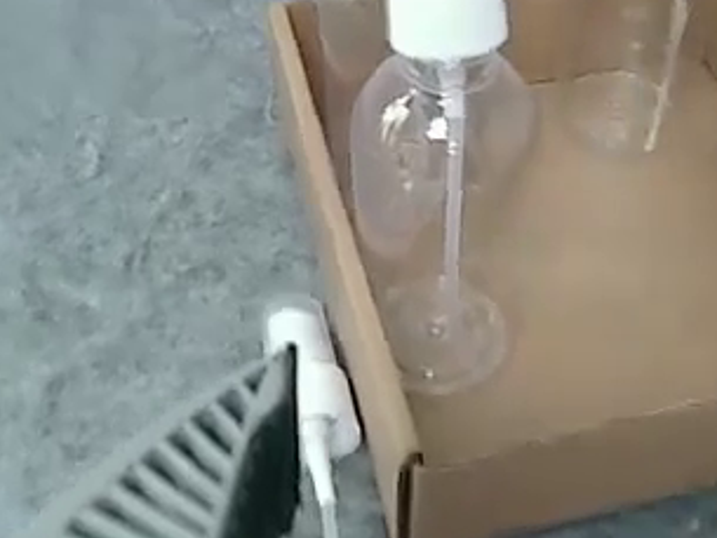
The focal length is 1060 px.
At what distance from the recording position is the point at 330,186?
30.1 cm

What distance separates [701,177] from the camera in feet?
1.181

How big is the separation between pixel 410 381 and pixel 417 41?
123mm

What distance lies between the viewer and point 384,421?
9.91 inches

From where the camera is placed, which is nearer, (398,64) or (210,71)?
(398,64)

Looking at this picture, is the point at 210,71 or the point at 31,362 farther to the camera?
the point at 210,71

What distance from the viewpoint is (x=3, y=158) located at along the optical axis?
0.374 metres

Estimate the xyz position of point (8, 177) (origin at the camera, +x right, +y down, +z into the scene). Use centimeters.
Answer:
(-11.9, -3.2, 36.8)

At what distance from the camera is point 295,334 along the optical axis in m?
0.312

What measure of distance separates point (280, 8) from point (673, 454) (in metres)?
0.185

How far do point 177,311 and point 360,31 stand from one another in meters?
0.102

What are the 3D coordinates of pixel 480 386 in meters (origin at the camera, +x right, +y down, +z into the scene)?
(0.036, 0.035, 0.314)

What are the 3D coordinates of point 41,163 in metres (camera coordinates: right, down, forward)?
(-0.110, -0.037, 0.372)

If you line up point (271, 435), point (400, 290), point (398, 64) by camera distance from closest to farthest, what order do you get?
point (271, 435) < point (398, 64) < point (400, 290)

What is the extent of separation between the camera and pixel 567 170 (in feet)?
1.195

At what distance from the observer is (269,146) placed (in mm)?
374

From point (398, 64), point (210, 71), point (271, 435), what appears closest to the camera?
point (271, 435)

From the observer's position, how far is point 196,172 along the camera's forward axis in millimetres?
366

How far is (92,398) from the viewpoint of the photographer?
0.310 m

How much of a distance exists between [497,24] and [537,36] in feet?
0.534

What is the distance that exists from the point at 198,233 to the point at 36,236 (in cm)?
5.2

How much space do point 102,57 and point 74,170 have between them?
6.0cm

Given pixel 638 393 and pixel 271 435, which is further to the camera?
pixel 638 393
